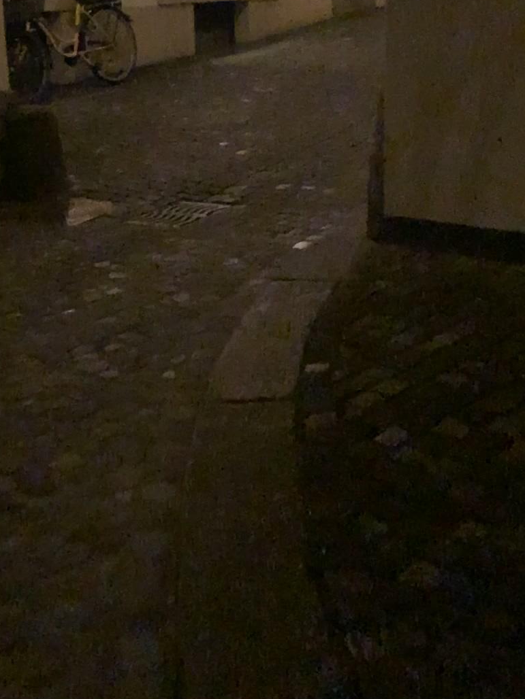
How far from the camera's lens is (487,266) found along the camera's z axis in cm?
423

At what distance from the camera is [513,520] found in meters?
2.41

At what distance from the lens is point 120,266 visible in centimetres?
476

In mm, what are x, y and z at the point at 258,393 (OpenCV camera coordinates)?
(-14, 127, 3226)

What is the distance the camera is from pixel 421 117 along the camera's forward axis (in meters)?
4.41

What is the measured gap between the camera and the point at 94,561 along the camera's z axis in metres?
2.54

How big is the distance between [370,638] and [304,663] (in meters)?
0.14

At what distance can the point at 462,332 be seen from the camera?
3555 millimetres

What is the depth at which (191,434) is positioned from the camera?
10.1 feet

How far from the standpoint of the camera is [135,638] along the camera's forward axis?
228 centimetres

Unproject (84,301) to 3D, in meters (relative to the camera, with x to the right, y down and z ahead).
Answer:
(-0.71, -0.19, 4.32)

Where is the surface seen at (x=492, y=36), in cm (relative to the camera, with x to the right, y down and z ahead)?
(89, -120, 412)

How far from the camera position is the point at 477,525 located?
94.3 inches
